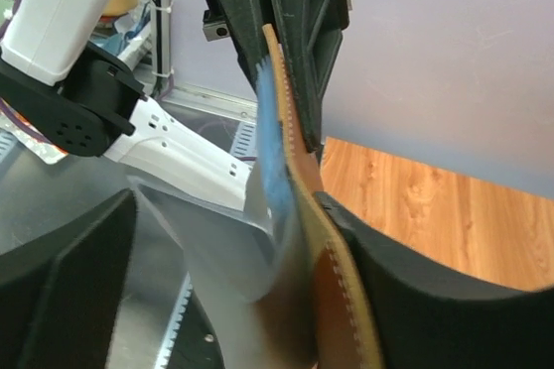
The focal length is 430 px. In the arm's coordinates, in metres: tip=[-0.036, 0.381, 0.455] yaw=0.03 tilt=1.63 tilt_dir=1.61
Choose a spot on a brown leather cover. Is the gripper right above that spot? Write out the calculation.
Brown leather cover: pixel (350, 365)
Going straight down, the gripper lands: below the image
Error right in the image ≈ 0.025 m
Error up in the image ≈ -0.061 m (as if seen from straight overhead; perspective puts the point's pixel above the landing spot)
Image right, in the arm's axes = (cos(yaw), sin(yaw)) = (cos(0.03), sin(0.03)) = (1.000, 0.030)
Image up, in the arm's axes = (-sin(yaw), cos(yaw)) = (-0.030, 1.000)
Move = error right × image right + error up × image up = 0.025 × (1.000, 0.030) + (-0.061) × (-0.030, 1.000) = (0.027, -0.060) m
Target = tip + move = (-0.036, 0.381) + (0.027, -0.060) = (-0.009, 0.321) m
Length of the move = √(0.027² + (-0.060)²) = 0.066 m
Lined up (within 0.02 m)? 0.066 ≥ 0.02, so no
